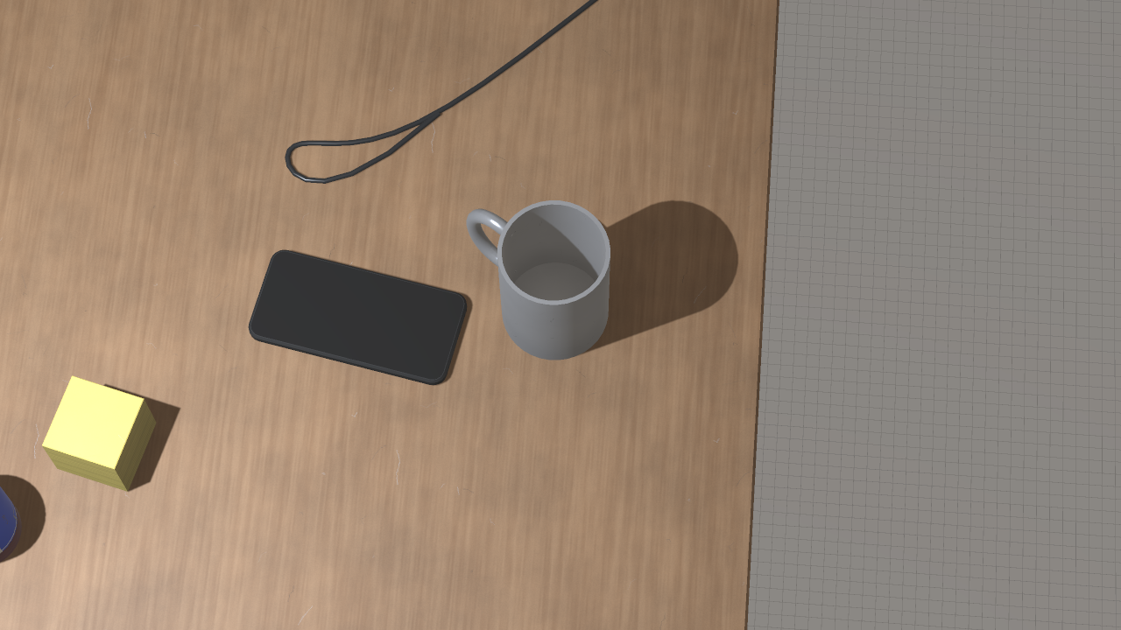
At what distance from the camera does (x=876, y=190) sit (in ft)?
8.147

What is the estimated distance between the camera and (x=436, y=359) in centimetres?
169.6

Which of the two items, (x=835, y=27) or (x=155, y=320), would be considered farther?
(x=835, y=27)

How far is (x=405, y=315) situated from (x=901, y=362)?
2.749 feet

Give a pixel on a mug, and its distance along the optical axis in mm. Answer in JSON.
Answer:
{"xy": [549, 269], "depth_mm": 1725}

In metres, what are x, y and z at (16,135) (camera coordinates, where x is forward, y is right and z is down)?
(1.769, -0.394, -0.130)

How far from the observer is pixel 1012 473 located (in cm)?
237.4

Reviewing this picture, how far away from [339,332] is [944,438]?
0.871 metres

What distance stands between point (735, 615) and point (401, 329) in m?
0.305

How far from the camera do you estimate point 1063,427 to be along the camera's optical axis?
239.1cm

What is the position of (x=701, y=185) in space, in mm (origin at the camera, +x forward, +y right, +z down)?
(1751, 101, -93)

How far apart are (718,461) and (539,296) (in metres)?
0.173

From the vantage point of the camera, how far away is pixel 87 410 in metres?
1.638

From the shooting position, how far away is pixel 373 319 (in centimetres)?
170.7

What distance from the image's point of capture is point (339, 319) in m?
1.707

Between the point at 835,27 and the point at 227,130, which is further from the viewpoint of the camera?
the point at 835,27

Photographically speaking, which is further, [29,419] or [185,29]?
[185,29]

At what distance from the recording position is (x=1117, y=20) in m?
2.551
